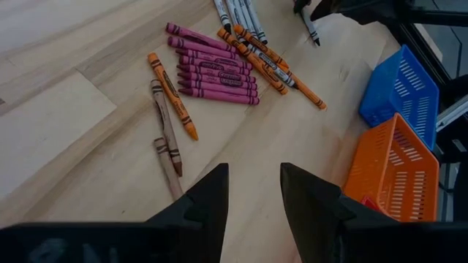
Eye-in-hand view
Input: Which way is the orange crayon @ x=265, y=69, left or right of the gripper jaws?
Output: right
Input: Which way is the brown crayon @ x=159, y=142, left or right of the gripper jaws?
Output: left
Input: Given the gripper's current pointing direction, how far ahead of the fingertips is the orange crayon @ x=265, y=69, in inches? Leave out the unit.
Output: 7.9
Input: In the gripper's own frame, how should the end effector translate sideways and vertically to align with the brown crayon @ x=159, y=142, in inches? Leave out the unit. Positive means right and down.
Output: -3.0, 0.9
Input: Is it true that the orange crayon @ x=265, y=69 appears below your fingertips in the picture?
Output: no
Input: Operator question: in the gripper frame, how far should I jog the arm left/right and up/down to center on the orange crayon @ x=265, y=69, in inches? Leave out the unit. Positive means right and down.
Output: 1.0, -1.2
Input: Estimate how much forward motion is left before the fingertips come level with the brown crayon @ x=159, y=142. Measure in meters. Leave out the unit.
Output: 0.097
